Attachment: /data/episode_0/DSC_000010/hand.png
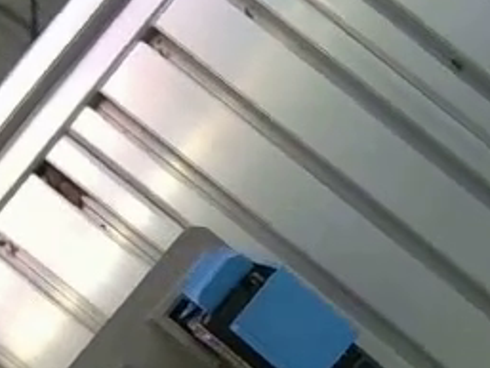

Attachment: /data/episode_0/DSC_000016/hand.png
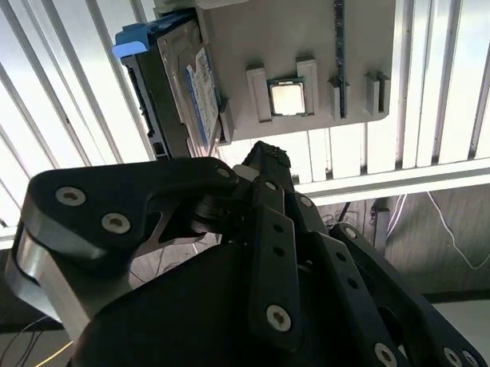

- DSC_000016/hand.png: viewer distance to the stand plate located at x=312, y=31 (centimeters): 28.3
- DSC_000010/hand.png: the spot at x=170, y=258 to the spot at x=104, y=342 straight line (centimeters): 4.8
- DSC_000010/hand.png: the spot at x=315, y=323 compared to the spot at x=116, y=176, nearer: spot at x=315, y=323
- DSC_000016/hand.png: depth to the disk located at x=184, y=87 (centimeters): 19.0
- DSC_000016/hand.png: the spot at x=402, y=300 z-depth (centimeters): 9.5
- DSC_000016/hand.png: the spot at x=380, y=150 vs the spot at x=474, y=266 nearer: spot at x=380, y=150
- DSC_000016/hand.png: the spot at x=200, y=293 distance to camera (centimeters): 7.0
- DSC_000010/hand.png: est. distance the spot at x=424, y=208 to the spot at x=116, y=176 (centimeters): 14.4
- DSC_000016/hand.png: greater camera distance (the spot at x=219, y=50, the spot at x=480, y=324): spot at x=480, y=324
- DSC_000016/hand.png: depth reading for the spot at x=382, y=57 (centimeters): 29.4
